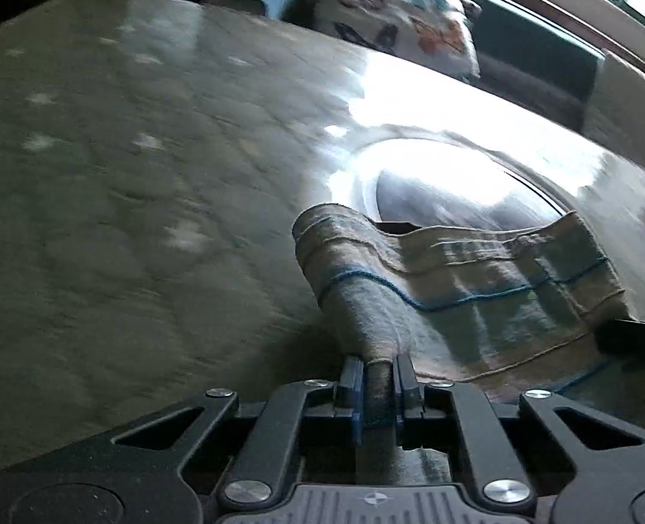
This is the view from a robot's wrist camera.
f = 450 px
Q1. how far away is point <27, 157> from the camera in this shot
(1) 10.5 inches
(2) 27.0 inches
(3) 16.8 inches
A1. 1

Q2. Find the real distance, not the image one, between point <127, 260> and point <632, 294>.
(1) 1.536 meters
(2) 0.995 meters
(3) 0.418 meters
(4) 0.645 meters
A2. 3

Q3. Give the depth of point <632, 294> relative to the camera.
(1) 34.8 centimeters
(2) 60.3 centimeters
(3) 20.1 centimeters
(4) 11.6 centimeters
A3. 1

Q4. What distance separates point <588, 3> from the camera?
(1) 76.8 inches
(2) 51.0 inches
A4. 1

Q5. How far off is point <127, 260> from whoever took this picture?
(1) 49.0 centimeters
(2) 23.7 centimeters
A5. 2

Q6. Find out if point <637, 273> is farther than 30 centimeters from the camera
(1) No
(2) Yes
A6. 2

